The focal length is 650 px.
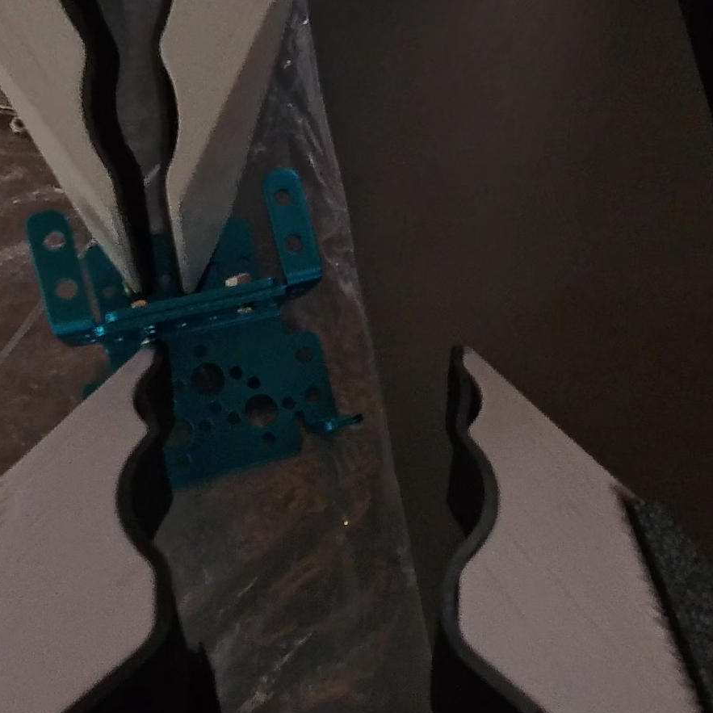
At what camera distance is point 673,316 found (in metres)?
0.190

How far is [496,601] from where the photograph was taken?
0.074 m

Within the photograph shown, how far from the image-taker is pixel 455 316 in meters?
0.181

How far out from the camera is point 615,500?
0.092m

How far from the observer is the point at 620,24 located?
23.0 cm

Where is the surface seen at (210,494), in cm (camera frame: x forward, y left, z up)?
(15.3, 3.6, -3.5)

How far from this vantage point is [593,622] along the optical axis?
7.3 centimetres

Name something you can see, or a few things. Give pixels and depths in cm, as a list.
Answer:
- blue perforated metal bracket assembly (232, 392): 15.5 cm

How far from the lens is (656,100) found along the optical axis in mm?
219

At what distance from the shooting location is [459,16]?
0.223 m
